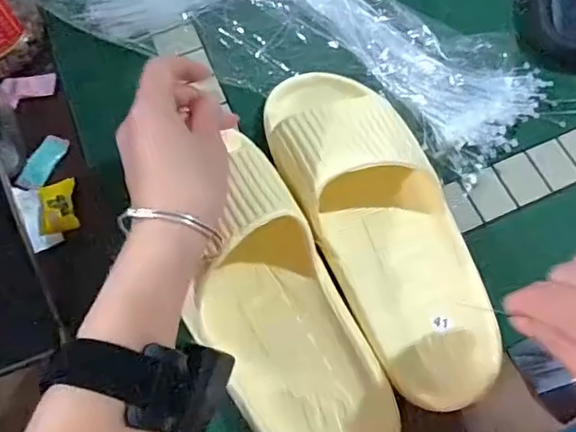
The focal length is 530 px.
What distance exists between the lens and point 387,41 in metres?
0.437

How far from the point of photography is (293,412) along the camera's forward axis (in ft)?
1.141

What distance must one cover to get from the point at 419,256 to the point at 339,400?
10.9 cm

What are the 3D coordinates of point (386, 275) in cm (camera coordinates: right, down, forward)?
(7.0, 4.1, 37.6)

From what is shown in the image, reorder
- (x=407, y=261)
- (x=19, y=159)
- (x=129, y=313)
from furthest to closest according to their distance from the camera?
(x=19, y=159) → (x=407, y=261) → (x=129, y=313)

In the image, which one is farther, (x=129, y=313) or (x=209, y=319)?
(x=209, y=319)

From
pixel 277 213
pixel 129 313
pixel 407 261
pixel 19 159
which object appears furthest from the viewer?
pixel 19 159

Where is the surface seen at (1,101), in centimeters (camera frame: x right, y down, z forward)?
(-23.6, -9.6, 44.9)

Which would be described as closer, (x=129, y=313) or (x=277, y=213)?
(x=129, y=313)

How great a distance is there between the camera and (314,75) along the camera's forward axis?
0.427 meters

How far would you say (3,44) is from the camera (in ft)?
1.405

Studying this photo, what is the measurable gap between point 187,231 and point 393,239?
16.0 centimetres

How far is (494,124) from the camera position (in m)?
0.399

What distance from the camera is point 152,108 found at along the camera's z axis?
0.306 metres

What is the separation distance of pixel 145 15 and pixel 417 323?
348mm

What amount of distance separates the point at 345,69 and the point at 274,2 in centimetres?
9.3

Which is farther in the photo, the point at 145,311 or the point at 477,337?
the point at 477,337

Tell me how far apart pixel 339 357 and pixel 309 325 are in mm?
29

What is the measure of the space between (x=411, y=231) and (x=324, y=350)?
10.3 cm

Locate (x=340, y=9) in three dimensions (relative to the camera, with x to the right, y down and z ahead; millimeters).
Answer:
(47, -183, 453)

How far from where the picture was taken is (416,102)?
0.418m

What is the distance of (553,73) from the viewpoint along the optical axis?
0.433 metres

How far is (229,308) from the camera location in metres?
0.368
